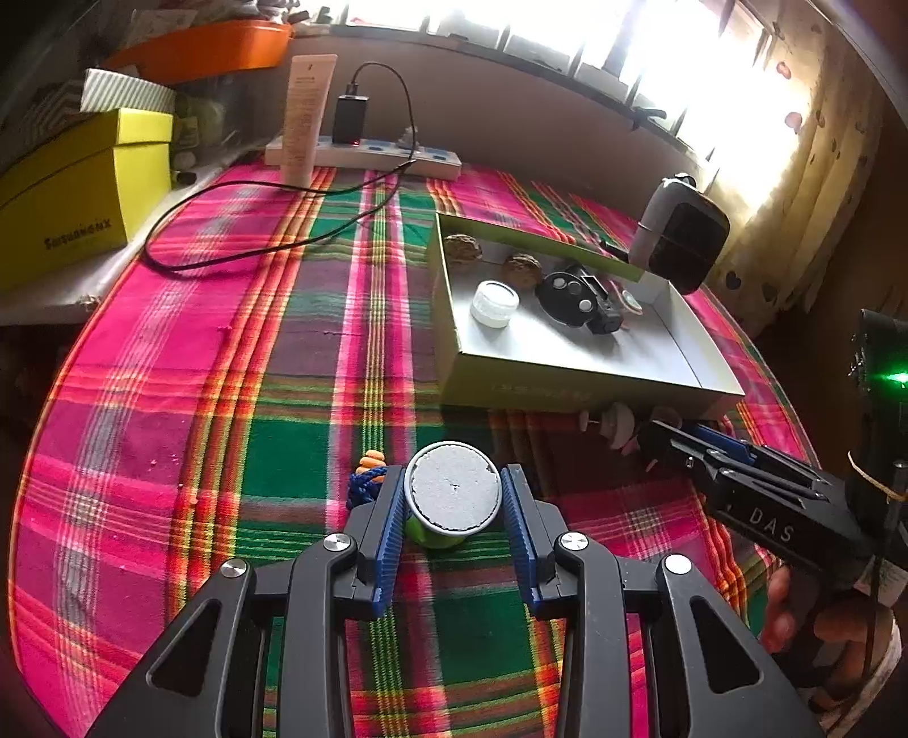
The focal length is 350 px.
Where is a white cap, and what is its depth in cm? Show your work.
Location: (493, 306)
Opposite edges: (474, 294), (513, 313)
Span in the image = √((513 - 474)² + (313 - 294)²) = 43 px
Physical span ≈ 2.6 cm
Distance from the camera = focal length × physical span / span in the image = 350 × 2.6 / 43 = 21.2 cm
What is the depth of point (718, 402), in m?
0.204
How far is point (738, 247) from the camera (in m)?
0.597
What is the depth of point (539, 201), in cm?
44.3
